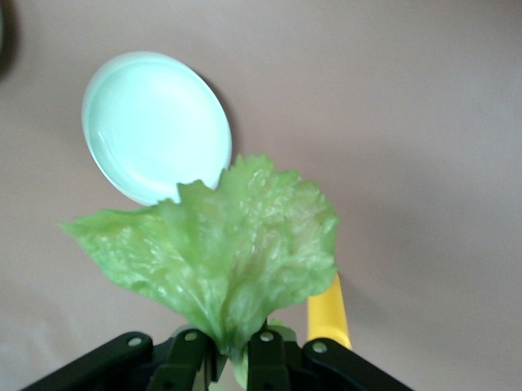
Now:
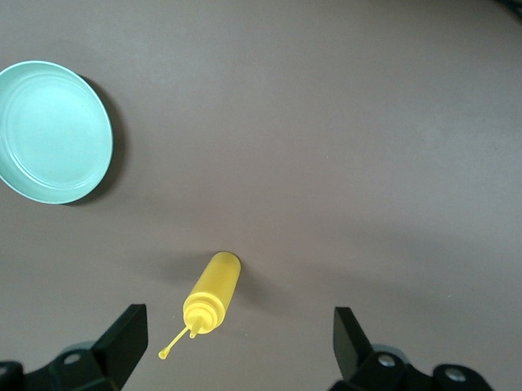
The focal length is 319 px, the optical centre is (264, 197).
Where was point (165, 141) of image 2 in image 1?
[282, 153]
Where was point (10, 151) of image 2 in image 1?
[112, 146]
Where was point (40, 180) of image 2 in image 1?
[142, 178]
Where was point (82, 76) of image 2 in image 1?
[199, 73]
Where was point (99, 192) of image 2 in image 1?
hidden
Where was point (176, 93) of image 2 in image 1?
[302, 103]
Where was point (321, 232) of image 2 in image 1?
[429, 259]
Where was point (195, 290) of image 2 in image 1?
[321, 323]
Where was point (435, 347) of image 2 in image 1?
[514, 370]
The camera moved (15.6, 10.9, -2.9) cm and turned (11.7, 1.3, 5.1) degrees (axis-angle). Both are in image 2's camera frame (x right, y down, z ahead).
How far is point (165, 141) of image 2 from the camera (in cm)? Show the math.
Same point in image 1: (282, 153)
Lens distortion: small
Without the rotation = (282, 153) rotated by (-11.7, -1.3, -5.1) degrees = (274, 217)
Shift in x = 274 - 165 = 109 px
Pixels from centre = 274 - 264 = 10 px
Depth = (focal length * move right - pixels from centre * move ahead) / shift = (319 * 15.6 - 10 * (-2.9)) / 109 = (4976.4 - (-29)) / 109 = 5005.4 / 109 = 45.9 cm
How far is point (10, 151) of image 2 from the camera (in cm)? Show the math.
Same point in image 1: (112, 146)
Lens distortion: small
Without the rotation = (112, 146) rotated by (-11.7, -1.3, -5.1) degrees = (103, 225)
Shift in x = 103 - 10 = 93 px
Pixels from centre = 103 - 264 = -161 px
Depth = (focal length * move right - pixels from centre * move ahead) / shift = (319 * 15.6 - (-161) * (-2.9)) / 93 = (4976.4 - 466.9) / 93 = 4509.5 / 93 = 48.5 cm
